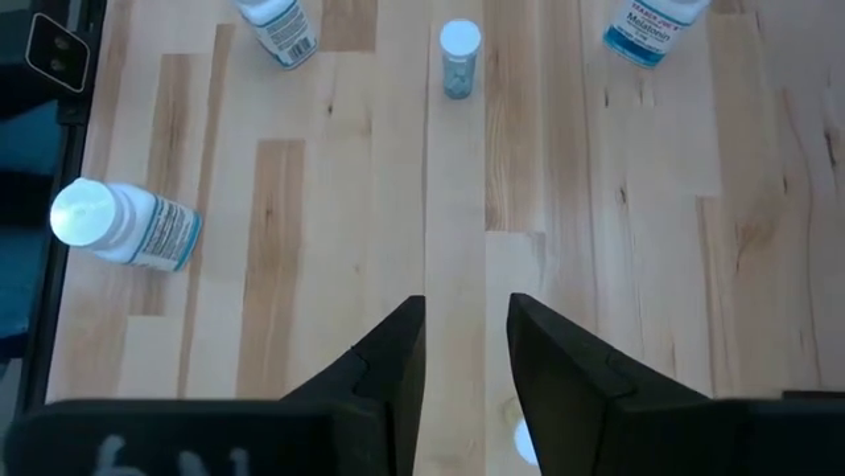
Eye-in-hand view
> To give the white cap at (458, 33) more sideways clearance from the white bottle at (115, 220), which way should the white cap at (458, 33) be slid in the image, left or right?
Right
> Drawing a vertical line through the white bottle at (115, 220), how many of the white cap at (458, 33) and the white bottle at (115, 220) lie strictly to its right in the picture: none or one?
One
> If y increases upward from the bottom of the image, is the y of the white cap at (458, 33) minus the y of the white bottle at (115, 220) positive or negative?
Positive
